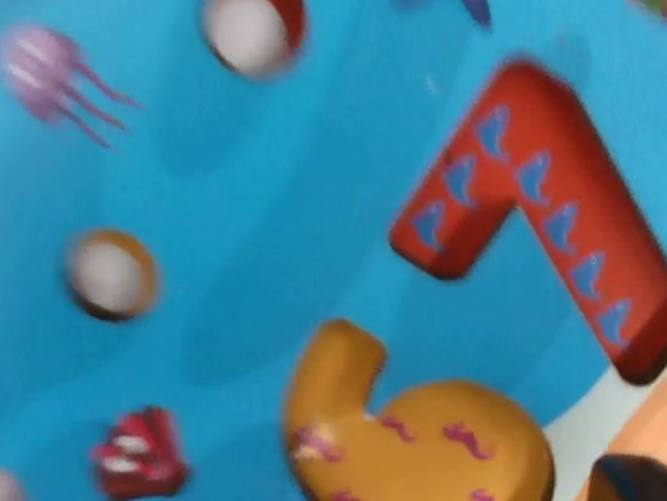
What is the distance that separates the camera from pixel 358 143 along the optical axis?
0.124 metres

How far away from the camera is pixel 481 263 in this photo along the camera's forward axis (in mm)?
129

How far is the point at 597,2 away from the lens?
119mm

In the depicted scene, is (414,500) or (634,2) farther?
(414,500)

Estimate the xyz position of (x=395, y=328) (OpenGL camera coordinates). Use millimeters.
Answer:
(8, -10, -131)

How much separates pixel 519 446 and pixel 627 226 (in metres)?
0.032

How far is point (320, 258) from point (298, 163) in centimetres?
1.2

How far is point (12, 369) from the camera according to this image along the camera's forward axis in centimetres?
13.3

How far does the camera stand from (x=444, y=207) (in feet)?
0.417

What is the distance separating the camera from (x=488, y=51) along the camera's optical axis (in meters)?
0.120

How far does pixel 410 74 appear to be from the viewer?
0.121m

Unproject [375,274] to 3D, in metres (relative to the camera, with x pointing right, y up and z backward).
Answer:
(0.005, -0.003, -0.129)

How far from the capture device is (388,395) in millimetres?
135

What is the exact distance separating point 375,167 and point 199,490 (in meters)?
0.051

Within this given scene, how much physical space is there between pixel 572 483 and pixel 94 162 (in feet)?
0.245

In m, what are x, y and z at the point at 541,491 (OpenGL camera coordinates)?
(0.028, -0.032, -0.138)

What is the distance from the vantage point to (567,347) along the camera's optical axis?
0.131 m

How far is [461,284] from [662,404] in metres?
0.030

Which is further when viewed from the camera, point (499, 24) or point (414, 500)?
point (414, 500)
